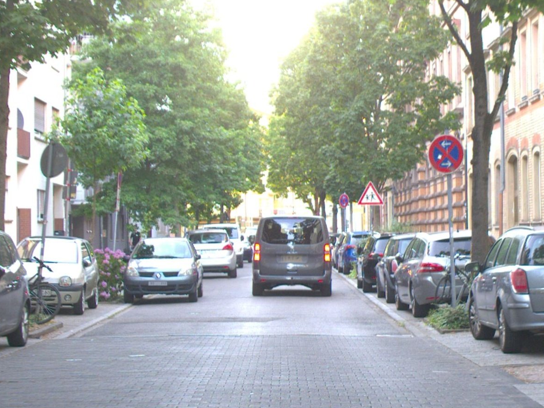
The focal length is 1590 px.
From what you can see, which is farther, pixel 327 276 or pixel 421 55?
pixel 421 55

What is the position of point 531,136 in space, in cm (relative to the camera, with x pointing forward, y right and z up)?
(4565, 748, 193)

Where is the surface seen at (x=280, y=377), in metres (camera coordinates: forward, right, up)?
(15.39, 0.08, -1.67)

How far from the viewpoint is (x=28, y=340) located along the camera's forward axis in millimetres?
21250

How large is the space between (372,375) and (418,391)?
180cm

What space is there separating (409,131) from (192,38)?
27.2 feet

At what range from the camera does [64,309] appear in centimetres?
2573

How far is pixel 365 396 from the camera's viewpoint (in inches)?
540

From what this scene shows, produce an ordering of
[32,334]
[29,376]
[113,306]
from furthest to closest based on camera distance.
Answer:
[113,306] → [32,334] → [29,376]

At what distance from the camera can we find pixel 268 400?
43.3 feet

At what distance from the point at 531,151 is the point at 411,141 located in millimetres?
4784

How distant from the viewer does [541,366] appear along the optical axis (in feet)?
55.0

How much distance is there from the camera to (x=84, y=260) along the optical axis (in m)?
31.3

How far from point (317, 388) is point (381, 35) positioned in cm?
3680

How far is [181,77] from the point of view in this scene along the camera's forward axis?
2045 inches

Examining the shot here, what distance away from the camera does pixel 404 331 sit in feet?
80.4

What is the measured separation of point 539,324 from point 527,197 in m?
30.7

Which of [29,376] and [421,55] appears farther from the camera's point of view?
[421,55]

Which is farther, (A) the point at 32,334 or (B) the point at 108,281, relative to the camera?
(B) the point at 108,281

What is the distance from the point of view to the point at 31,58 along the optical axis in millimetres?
23754

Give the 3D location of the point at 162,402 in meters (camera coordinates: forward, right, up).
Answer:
(12.99, -0.90, -1.61)

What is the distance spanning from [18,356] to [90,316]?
9765 millimetres

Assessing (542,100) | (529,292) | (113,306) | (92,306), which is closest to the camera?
(529,292)
